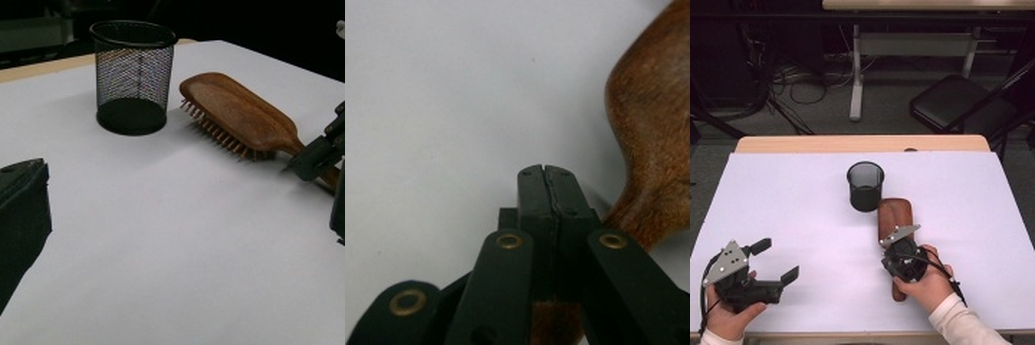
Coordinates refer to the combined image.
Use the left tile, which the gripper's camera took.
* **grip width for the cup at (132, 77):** 7.6 cm
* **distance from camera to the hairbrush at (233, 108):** 32.5 cm
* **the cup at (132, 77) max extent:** 12.7 cm
